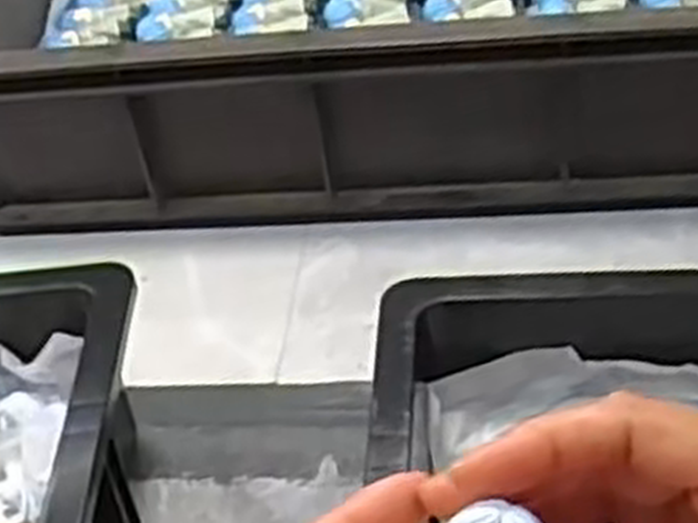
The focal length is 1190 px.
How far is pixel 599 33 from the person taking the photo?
582mm

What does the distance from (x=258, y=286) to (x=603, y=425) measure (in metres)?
0.370

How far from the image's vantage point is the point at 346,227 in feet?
2.141

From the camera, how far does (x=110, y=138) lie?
2.071 feet

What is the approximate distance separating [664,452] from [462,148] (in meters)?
0.374

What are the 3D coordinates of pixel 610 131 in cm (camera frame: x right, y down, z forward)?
(13.5, -6.7, 60.9)

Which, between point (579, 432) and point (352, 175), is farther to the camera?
point (352, 175)

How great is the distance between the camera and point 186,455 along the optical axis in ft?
1.776

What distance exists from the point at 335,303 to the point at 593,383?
160mm

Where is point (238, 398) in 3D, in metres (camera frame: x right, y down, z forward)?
(-0.053, 0.066, 0.569)

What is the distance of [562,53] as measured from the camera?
23.25 inches

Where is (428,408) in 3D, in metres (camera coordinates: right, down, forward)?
(0.032, 0.059, 0.475)

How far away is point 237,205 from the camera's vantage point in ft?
2.156

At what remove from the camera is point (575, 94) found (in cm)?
60.2

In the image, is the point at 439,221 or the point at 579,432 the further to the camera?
the point at 439,221

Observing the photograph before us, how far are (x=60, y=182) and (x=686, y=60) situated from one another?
0.335m

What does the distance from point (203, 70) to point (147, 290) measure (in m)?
0.120

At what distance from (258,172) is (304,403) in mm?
142

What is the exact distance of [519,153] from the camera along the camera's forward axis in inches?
24.64

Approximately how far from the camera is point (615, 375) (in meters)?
0.490
